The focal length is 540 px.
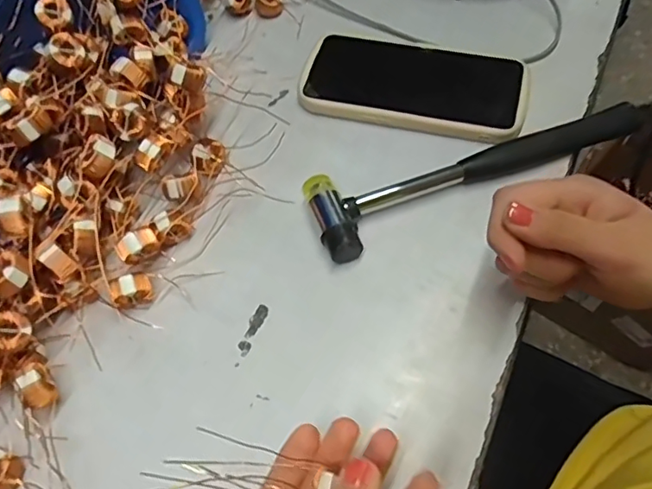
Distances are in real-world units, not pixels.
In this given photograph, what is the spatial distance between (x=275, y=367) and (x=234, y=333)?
3.4 centimetres

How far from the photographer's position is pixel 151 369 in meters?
0.329

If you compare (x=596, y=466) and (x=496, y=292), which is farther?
(x=596, y=466)

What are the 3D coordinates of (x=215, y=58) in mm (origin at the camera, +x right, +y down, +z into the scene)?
(-90, -151, 444)

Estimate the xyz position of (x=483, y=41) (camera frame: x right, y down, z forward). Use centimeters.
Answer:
(13.8, -17.8, 47.6)

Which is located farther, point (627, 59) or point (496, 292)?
point (627, 59)

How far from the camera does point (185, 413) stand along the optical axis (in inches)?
12.34

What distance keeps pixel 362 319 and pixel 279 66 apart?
23.2cm

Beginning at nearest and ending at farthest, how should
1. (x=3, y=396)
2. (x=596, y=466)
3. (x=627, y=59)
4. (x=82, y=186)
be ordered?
1. (x=3, y=396)
2. (x=82, y=186)
3. (x=596, y=466)
4. (x=627, y=59)

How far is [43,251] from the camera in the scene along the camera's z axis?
0.324 meters

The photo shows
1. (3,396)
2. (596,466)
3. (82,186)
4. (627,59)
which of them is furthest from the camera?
(627,59)

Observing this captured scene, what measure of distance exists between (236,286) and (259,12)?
259mm

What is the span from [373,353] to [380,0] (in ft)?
1.096

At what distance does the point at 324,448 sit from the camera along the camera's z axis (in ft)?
0.838

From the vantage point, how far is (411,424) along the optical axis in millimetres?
300

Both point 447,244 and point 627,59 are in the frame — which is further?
point 627,59

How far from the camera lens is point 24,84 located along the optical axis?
361 millimetres

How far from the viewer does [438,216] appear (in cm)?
35.7

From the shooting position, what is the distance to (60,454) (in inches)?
11.91

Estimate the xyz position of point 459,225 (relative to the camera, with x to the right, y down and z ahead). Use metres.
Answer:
(0.087, -0.012, 0.354)

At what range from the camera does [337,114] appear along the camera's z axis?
1.338 ft

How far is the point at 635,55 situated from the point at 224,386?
56.13 inches

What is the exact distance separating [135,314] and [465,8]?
37.0 cm
